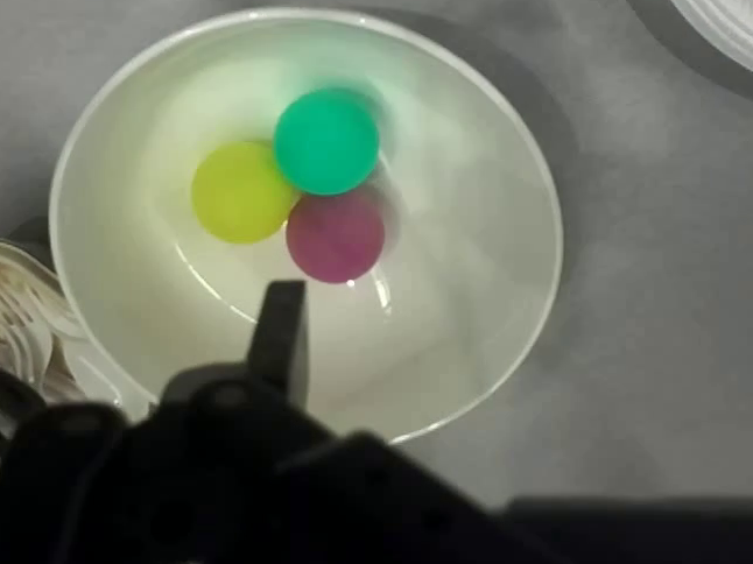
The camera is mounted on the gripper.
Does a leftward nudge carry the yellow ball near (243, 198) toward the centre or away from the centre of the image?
away from the centre
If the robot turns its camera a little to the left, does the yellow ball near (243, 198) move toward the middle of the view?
yes
